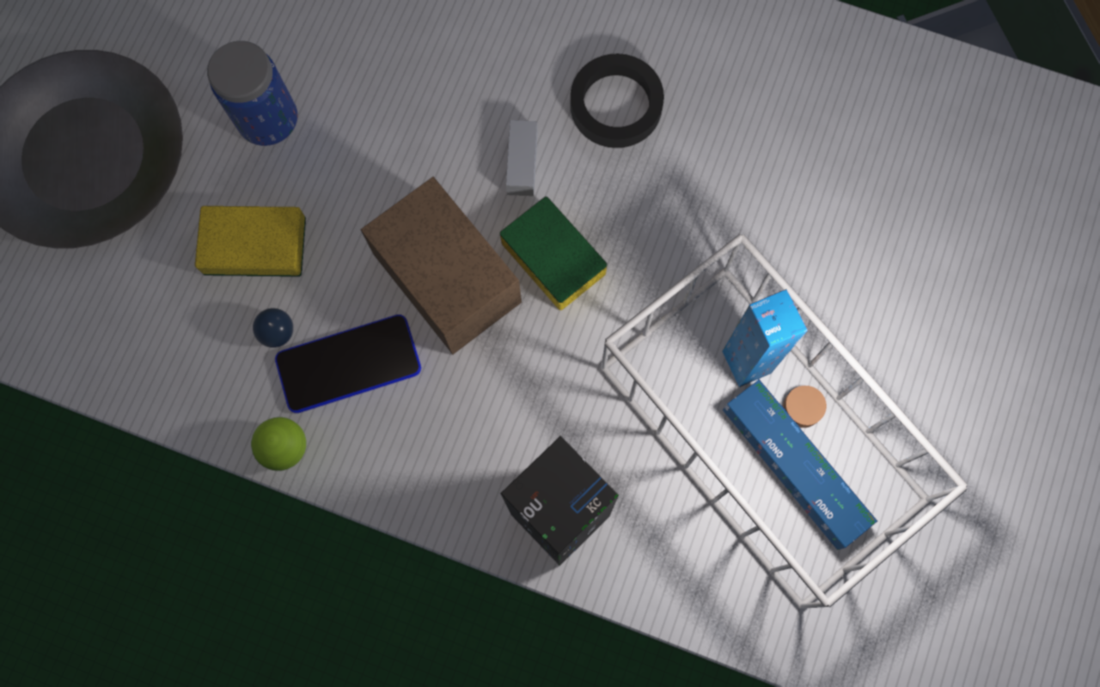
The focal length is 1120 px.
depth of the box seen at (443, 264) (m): 1.16
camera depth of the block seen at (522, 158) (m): 1.25
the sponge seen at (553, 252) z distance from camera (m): 1.22
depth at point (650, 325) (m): 1.23
